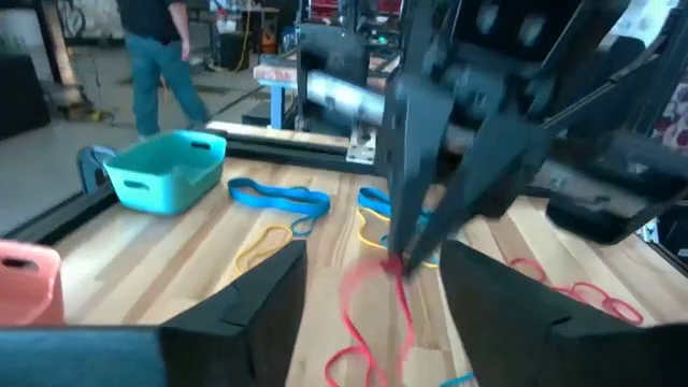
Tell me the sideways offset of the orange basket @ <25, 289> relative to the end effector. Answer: left 27.3cm
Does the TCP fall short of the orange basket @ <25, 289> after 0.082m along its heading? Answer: yes
